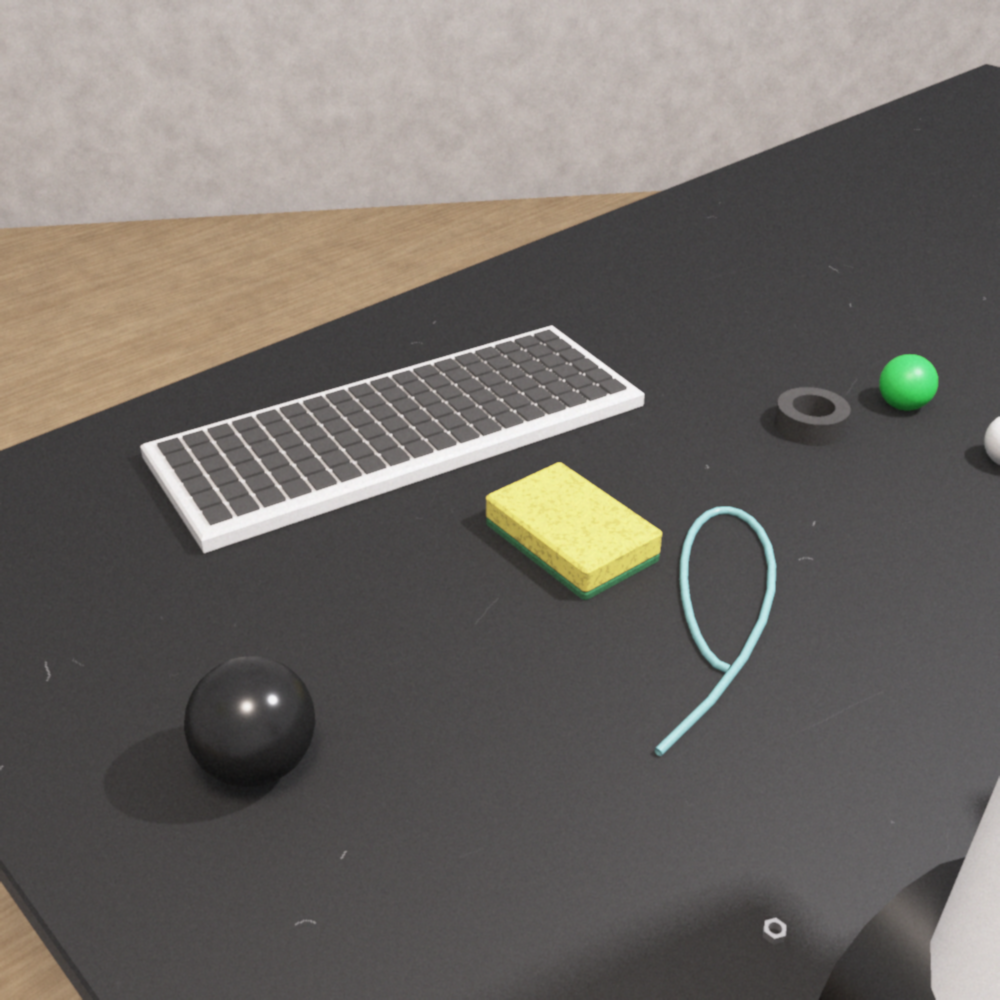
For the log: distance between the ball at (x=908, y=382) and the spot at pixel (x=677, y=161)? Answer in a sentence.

The real-world distance between the ball at (x=908, y=382) and the spot at pixel (x=677, y=161) is approximately 276.4 cm.

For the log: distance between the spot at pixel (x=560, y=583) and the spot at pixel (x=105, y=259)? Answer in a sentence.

The real-world distance between the spot at pixel (x=560, y=583) and the spot at pixel (x=105, y=259) is approximately 271.7 cm.

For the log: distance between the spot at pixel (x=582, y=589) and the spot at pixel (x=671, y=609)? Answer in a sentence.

The real-world distance between the spot at pixel (x=582, y=589) and the spot at pixel (x=671, y=609) is approximately 5.7 cm.

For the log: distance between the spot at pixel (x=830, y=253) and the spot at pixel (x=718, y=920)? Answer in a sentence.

The real-world distance between the spot at pixel (x=830, y=253) and the spot at pixel (x=718, y=920) is approximately 77.7 cm.

